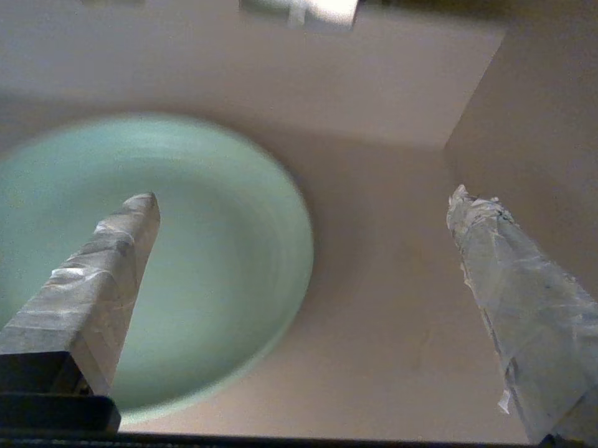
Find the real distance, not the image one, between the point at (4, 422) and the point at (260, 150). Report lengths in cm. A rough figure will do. roughly 24 cm
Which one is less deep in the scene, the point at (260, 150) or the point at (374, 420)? the point at (374, 420)
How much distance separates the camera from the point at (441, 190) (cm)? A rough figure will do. roughly 31 cm
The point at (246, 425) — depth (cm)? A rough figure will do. roughly 19 cm
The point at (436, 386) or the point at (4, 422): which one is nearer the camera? the point at (4, 422)
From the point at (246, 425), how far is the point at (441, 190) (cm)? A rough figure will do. roughly 22 cm
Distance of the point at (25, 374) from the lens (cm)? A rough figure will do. roughly 6 cm
